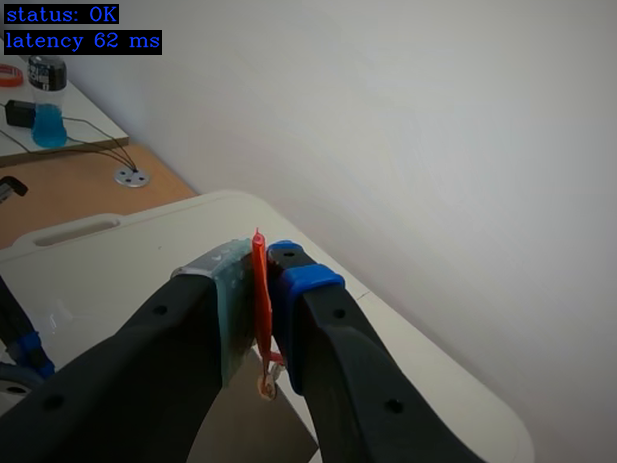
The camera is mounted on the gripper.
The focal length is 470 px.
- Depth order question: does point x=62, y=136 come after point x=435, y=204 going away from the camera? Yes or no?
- yes
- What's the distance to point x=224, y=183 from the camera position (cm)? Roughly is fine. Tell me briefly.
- It's about 99 cm away.
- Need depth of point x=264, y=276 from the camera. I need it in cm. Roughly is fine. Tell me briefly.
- 12 cm.
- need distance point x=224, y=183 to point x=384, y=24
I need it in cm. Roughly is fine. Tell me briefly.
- 48 cm or so.
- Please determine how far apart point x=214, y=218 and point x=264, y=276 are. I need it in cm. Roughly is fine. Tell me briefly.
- I get 56 cm.
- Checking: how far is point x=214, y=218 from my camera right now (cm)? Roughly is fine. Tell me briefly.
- Somewhere near 66 cm.
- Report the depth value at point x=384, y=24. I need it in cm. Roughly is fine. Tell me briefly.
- Approximately 66 cm.
